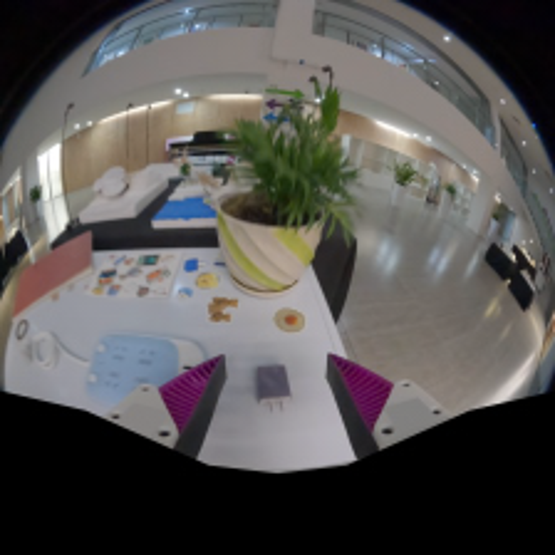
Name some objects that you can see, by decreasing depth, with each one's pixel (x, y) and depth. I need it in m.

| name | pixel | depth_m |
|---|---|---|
| potted green plant | [447, 204] | 4.402 |
| potted green plant | [405, 174] | 3.822 |
| blue plastic part | [184, 209] | 0.659 |
| blue book | [189, 211] | 0.649 |
| yellow round sticker | [206, 281] | 0.408 |
| sticker sheet | [122, 273] | 0.389 |
| brown wooden puzzle piece | [216, 305] | 0.362 |
| round beige coaster | [288, 320] | 0.355 |
| potted green plant | [291, 147] | 0.249 |
| blue plastic part | [122, 362] | 0.206 |

